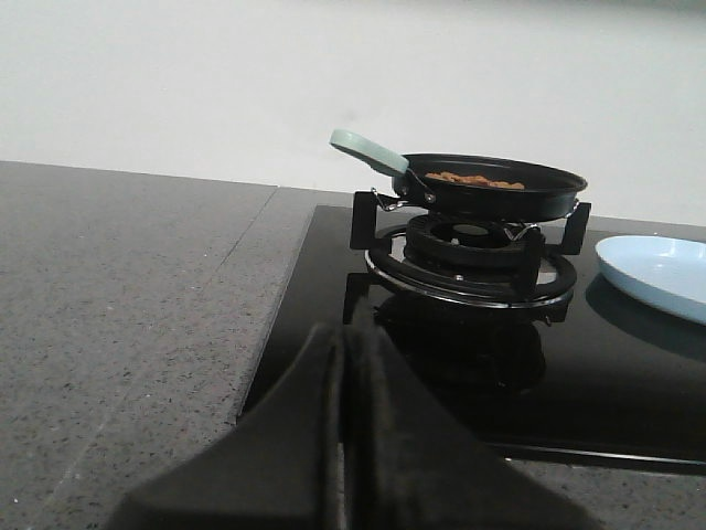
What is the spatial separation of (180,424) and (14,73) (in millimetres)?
644

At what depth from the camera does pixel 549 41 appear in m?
0.677

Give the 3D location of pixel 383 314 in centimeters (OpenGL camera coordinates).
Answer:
(2.1, -5.2, -38.0)

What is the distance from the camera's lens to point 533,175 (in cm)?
50.9

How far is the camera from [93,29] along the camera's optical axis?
0.681 meters

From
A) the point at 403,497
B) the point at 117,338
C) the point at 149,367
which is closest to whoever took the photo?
the point at 403,497

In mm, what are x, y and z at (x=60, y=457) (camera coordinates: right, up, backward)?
(-124, -92, -230)

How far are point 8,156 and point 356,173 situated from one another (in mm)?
473

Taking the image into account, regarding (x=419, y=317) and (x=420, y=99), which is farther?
(x=420, y=99)

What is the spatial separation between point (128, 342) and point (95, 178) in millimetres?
450

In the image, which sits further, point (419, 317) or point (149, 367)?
point (419, 317)

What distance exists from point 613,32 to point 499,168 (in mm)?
293

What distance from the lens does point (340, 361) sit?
0.369 feet

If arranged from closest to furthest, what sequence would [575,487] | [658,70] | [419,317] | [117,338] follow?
[575,487]
[117,338]
[419,317]
[658,70]

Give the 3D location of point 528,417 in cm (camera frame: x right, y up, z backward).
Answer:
(8.9, -9.0, -27.8)

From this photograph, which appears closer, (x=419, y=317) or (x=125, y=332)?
(x=125, y=332)

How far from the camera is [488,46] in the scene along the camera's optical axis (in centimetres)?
68.0

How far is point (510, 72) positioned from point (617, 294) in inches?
13.82

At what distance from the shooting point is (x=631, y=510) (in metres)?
0.227

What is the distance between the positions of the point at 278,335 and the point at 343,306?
6.3 cm

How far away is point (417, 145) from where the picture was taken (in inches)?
28.51

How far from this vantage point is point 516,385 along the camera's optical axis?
11.99 inches

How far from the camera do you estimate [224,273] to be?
1.431 ft
